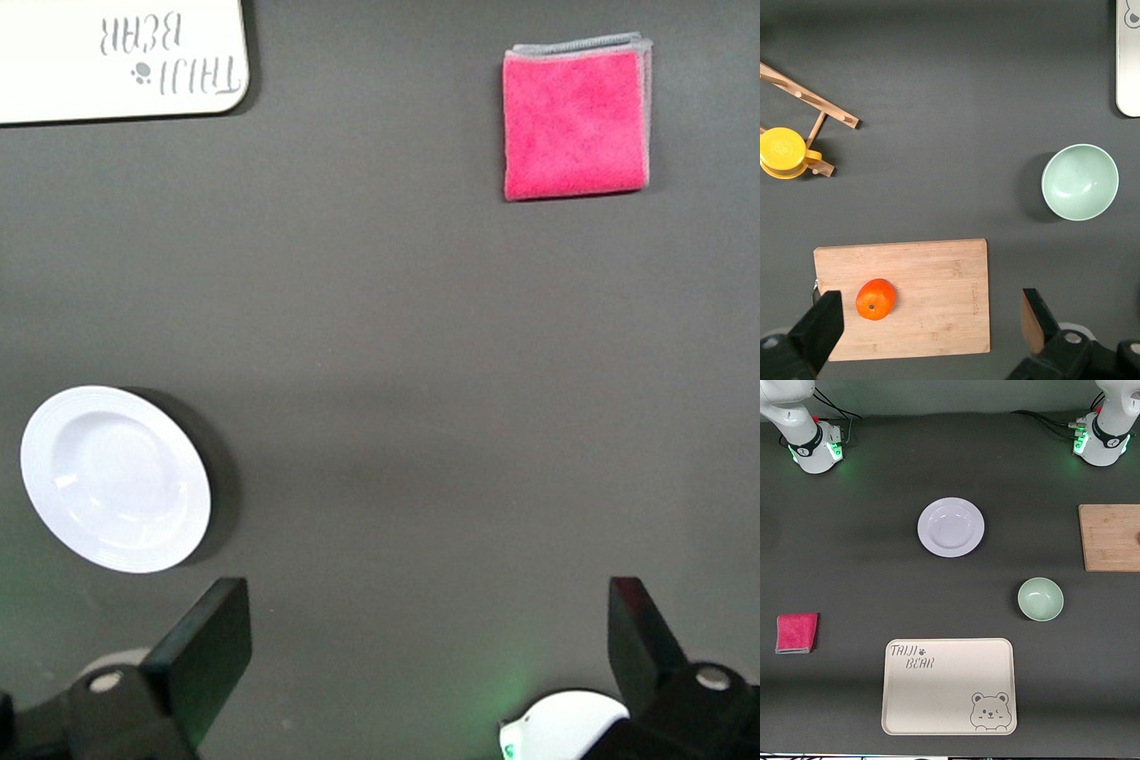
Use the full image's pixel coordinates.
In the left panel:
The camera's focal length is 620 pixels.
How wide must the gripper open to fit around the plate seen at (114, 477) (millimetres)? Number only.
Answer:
221
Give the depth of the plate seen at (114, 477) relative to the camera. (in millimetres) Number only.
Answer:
681
